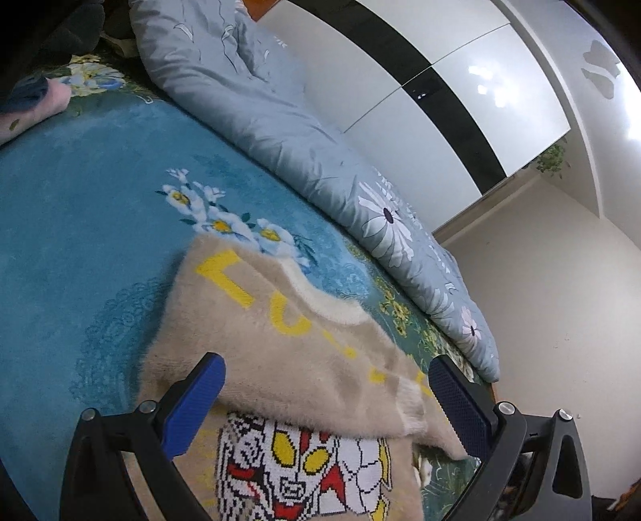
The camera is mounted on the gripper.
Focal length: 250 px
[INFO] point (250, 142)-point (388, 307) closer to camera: point (250, 142)
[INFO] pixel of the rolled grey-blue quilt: (280, 132)
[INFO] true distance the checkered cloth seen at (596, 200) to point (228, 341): no checkered cloth in view
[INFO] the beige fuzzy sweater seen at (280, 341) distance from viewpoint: 7.5 inches
